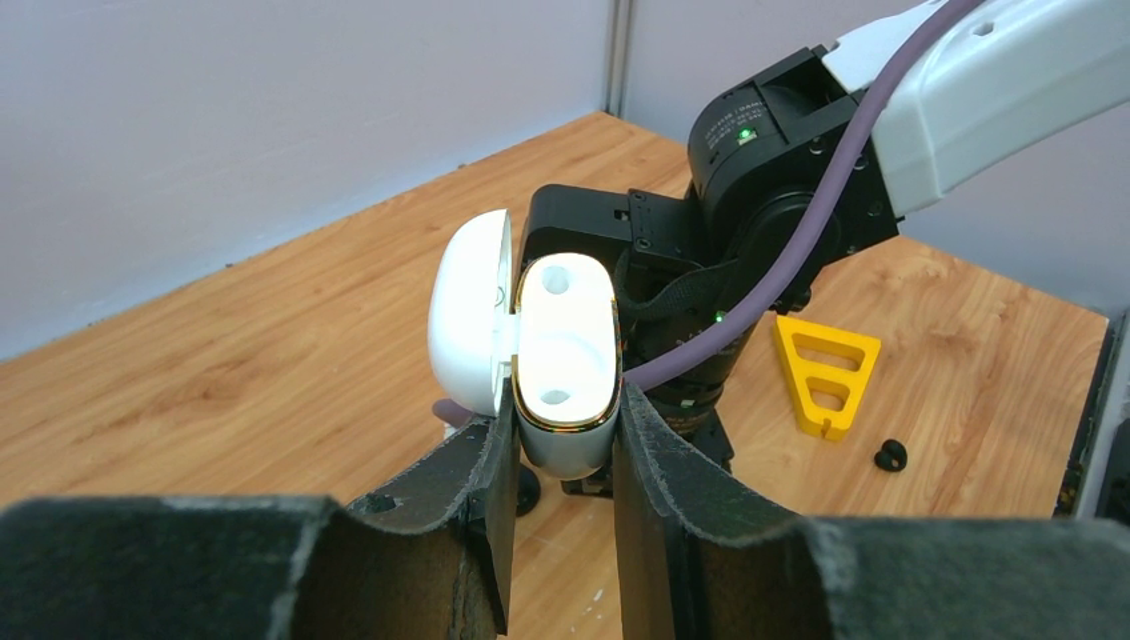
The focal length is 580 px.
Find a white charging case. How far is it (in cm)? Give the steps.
Location: (539, 339)
Opposite edges: (433, 290), (619, 392)
Size in the image = sqrt((619 - 433)^2 + (392 - 290)^2) = 212 px
Real size: about 4.2 cm
Depth = focal length * real size / size in the image = 580 * 4.2 / 212 = 11.5 cm
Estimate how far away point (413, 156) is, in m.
0.719
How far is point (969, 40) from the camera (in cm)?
18.8
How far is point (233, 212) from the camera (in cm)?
58.9
